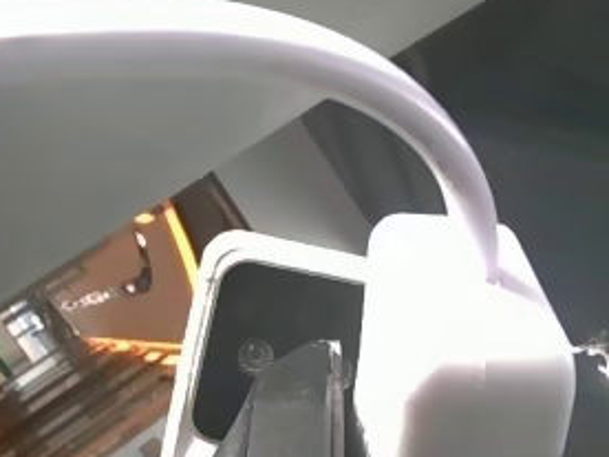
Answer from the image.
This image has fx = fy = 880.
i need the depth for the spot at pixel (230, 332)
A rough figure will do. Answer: 17 cm.
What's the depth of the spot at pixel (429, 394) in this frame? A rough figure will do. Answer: 7 cm.
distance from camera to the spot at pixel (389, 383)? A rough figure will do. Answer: 7 cm.
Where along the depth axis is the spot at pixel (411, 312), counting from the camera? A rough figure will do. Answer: 7 cm.
